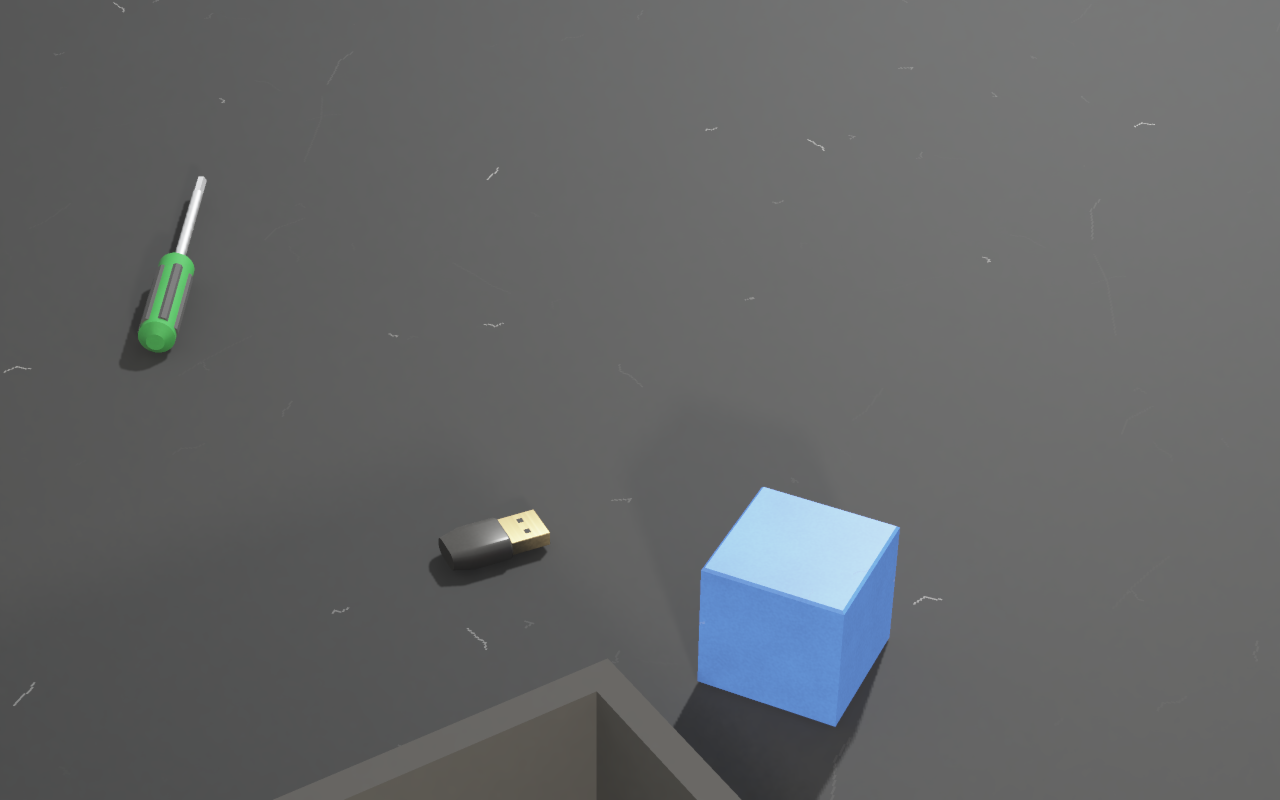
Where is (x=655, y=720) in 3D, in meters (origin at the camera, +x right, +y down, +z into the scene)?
(0.003, 0.069, 0.502)

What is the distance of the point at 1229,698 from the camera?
0.62m

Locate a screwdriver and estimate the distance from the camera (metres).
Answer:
(171, 286), 0.756 metres

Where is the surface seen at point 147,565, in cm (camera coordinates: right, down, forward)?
(-13.9, 4.7, 66.0)

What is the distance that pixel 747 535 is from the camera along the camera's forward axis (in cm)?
61.1

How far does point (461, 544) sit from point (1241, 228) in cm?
32.2

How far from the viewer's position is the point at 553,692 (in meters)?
0.51

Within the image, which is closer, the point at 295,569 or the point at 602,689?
the point at 602,689

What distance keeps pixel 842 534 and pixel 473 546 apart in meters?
0.11

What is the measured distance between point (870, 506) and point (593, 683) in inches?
7.62

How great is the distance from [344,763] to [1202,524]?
0.26 m

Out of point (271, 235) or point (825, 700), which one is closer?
point (825, 700)

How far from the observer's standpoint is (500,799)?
0.51 metres

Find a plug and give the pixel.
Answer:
(493, 540)

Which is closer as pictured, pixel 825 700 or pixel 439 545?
pixel 825 700

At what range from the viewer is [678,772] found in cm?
48.9

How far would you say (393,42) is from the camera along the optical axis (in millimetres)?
927

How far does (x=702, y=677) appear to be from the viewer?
62.1cm

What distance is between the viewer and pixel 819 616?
59.0 cm
